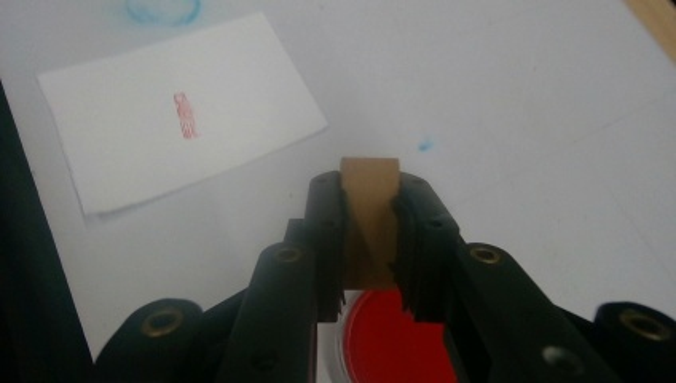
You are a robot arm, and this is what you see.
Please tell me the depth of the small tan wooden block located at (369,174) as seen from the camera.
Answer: About 9.3 cm from the camera.
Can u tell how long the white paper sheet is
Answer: I make the white paper sheet about 15.0 cm.
